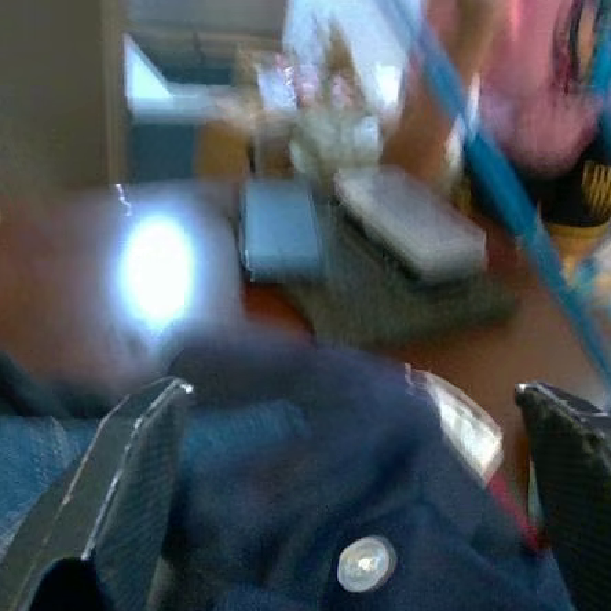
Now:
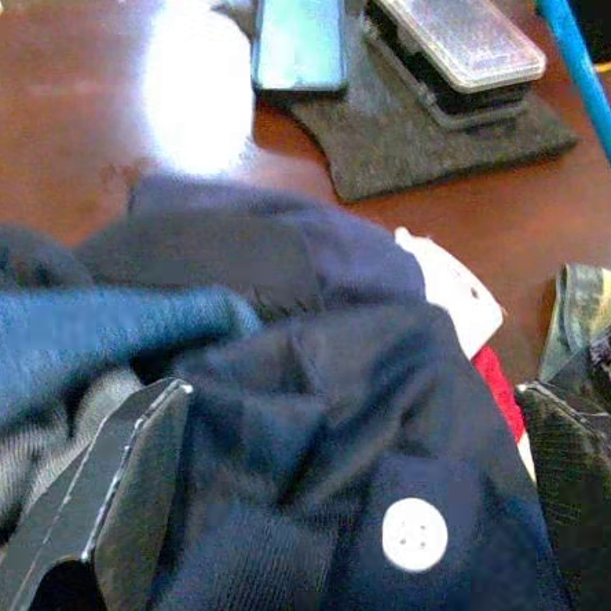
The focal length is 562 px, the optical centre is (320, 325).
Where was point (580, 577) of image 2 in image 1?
on the gripper
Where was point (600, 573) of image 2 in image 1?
on the gripper
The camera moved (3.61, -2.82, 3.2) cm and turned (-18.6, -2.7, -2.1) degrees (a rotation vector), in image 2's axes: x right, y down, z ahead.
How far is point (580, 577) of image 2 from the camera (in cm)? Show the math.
In image 1: it moves with the camera, so can't triangulate
Depth: about 8.4 cm
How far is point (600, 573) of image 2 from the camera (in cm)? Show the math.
In image 1: it moves with the camera, so can't triangulate
Depth: about 7.8 cm
